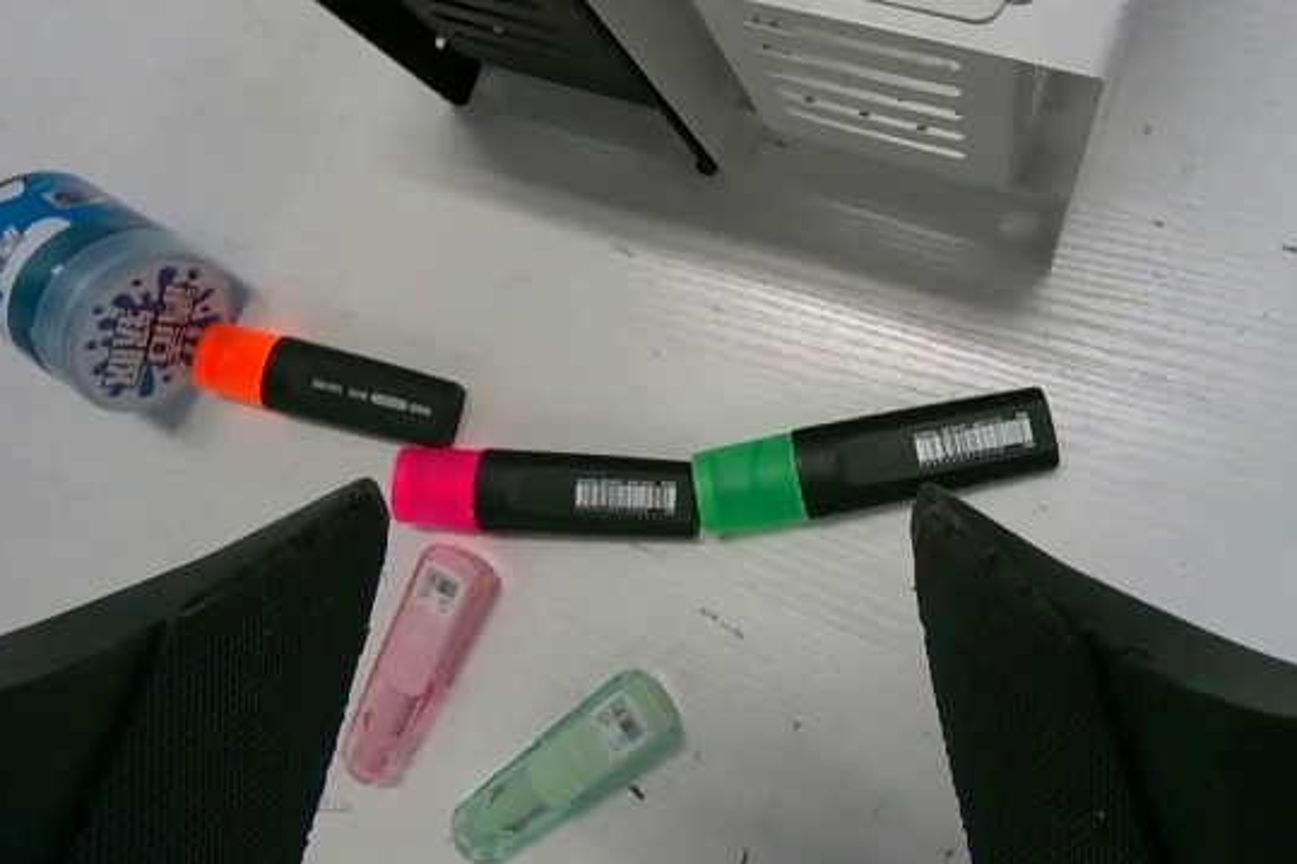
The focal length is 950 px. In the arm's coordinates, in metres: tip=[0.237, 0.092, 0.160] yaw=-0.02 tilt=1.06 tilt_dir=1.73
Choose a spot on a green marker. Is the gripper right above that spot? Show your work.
Green marker: at (619, 732)
Where the gripper would land: (801, 520)
Error right in the picture ≈ -0.057 m
Error up in the picture ≈ -0.064 m
Picture right, in the arm's axes = (cos(yaw), sin(yaw)) = (cos(-0.02), sin(-0.02)) = (1.000, -0.020)
Picture up, in the arm's axes = (-sin(yaw), cos(yaw)) = (0.020, 1.000)
Move = error right × picture right + error up × picture up = -0.057 × (1.000, -0.020) + (-0.064) × (0.020, 1.000) = (-0.058, -0.063) m
Target = tip + move = (0.237, 0.092) + (-0.058, -0.063) = (0.179, 0.029) m
Distance to move = √((-0.058)² + (-0.063)²) = 0.086 m
Lined up (within 0.02 m)? 0.086 ≥ 0.02, so no
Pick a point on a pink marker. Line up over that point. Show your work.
Pink marker: at (453, 588)
Where the gripper would land: (801, 520)
Error right in the picture ≈ -0.116 m
Error up in the picture ≈ -0.022 m
Picture right, in the arm's axes = (cos(yaw), sin(yaw)) = (cos(-0.02), sin(-0.02)) = (1.000, -0.020)
Picture up, in the arm's axes = (-sin(yaw), cos(yaw)) = (0.020, 1.000)
Move = error right × picture right + error up × picture up = -0.116 × (1.000, -0.020) + (-0.022) × (0.020, 1.000) = (-0.116, -0.020) m
Target = tip + move = (0.237, 0.092) + (-0.116, -0.020) = (0.121, 0.072) m
Distance to move = √((-0.116)² + (-0.020)²) = 0.118 m
Already lined up (within 0.02 m)? 0.118 ≥ 0.02, so no
